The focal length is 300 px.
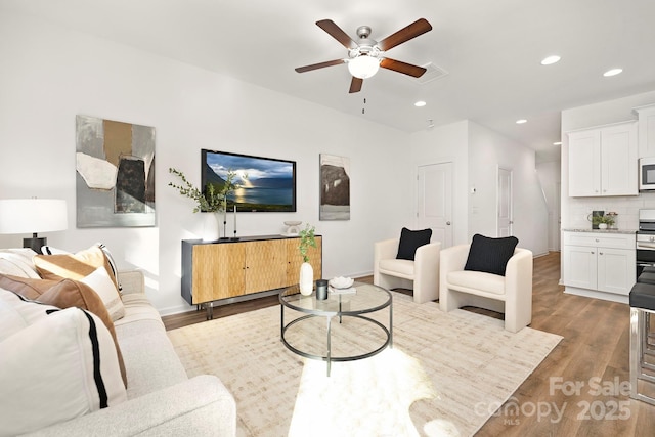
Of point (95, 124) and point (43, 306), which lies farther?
point (95, 124)

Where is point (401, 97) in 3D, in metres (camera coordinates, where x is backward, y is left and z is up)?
(-4.27, -1.05, 1.72)

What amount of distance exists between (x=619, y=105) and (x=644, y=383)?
4.01 m

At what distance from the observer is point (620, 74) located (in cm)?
347

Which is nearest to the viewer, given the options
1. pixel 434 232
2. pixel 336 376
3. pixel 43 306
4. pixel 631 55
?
pixel 43 306

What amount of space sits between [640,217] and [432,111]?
10.3 ft

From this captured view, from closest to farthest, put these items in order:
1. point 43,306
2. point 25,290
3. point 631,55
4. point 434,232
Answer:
point 43,306 → point 25,290 → point 631,55 → point 434,232

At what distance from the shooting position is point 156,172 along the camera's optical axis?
314 cm

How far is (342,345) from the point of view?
2.42 meters

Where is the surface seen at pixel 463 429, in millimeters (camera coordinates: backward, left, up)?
(-1525, -689, -1071)

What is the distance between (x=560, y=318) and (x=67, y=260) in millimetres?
4294

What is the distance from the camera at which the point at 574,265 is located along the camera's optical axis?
4176 millimetres

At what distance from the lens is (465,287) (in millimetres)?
3111

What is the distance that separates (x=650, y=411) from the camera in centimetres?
168

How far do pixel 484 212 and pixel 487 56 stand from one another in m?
3.17

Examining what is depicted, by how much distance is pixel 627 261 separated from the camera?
3746 millimetres

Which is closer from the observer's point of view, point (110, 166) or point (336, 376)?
point (336, 376)

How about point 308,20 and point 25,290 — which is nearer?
point 25,290

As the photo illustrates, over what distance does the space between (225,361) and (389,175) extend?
442cm

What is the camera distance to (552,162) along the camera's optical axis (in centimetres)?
842

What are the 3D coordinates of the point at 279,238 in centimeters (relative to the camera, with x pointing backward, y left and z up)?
(-365, 58, -25)

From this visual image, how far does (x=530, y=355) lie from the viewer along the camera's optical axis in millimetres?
2305

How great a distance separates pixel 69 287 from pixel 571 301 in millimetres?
4927
